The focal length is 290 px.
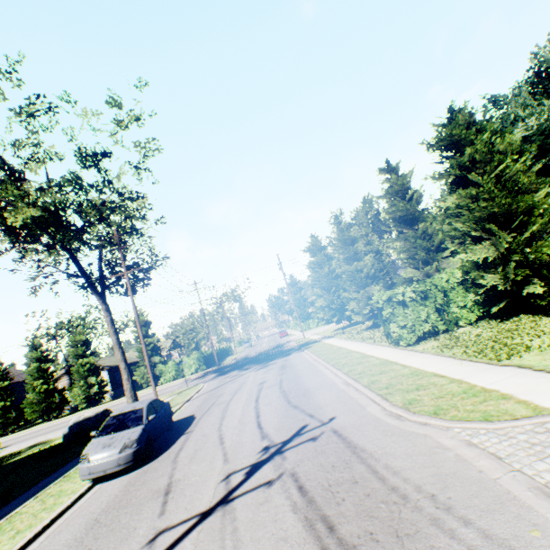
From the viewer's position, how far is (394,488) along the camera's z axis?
4.31 metres

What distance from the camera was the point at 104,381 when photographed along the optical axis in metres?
38.9

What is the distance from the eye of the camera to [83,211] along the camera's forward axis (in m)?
19.7

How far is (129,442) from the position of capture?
9.10 metres

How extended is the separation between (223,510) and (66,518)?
5.01 m

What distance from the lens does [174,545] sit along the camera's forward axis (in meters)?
4.69

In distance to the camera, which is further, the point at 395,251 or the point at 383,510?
the point at 395,251

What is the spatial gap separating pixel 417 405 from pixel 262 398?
770 cm

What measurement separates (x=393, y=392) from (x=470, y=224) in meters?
9.33

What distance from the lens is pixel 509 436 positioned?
4644 millimetres

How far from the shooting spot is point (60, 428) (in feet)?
87.4

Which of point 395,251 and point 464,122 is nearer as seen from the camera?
point 464,122

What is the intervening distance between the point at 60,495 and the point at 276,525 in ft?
26.5

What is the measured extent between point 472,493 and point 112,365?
157 feet

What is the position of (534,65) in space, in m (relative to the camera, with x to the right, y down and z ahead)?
(49.27, -39.67, 54.83)

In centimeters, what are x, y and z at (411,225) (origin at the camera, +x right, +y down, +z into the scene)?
(1044, -371, 2186)

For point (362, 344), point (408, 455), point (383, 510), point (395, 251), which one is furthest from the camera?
point (395, 251)

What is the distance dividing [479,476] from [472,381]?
12.2 feet

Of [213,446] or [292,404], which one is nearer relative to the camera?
[213,446]

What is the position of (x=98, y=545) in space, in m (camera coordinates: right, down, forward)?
(-3.36, 5.17, 5.44)

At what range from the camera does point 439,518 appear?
3.50m

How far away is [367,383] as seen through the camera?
9.63 metres

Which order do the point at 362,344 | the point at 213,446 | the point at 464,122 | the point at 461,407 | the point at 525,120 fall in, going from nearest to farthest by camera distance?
the point at 461,407
the point at 213,446
the point at 464,122
the point at 362,344
the point at 525,120
